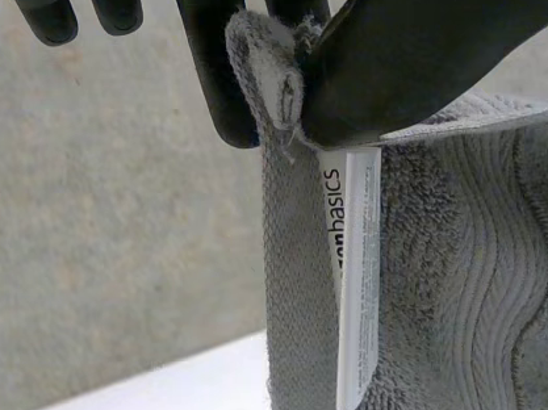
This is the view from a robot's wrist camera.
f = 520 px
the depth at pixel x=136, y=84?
Maybe 64.1 cm.
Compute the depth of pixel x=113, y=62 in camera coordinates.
It's about 62.9 cm away.
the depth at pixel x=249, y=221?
The depth is 71.1 cm.
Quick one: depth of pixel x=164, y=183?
The depth is 66.4 cm.
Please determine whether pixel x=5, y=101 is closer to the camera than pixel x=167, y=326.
yes
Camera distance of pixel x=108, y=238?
It's roughly 64.4 cm from the lens.
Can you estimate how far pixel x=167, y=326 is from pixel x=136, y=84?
~31.4 cm
